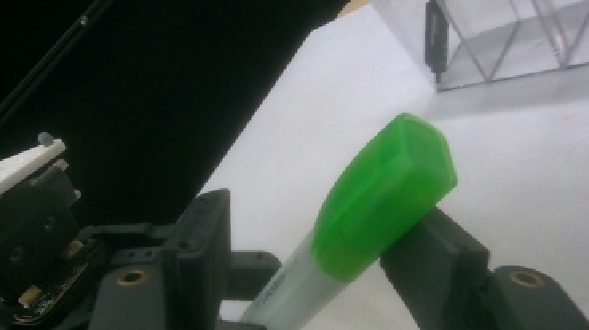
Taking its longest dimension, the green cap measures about 43 mm.
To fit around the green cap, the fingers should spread 20 mm.
